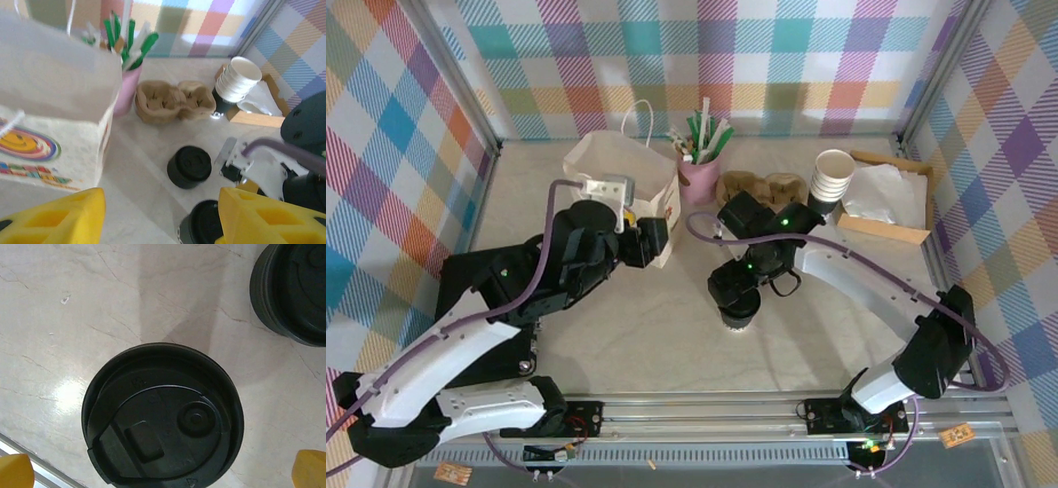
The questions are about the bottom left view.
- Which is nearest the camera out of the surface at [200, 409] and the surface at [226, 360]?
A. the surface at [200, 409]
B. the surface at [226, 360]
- A
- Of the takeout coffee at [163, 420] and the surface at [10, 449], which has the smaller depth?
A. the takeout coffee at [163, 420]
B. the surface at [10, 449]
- A
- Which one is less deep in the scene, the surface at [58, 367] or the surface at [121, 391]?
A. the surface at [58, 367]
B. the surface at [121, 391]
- B
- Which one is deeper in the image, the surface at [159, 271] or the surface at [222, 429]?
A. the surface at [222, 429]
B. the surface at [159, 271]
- B
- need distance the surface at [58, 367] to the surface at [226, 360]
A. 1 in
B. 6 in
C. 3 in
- B
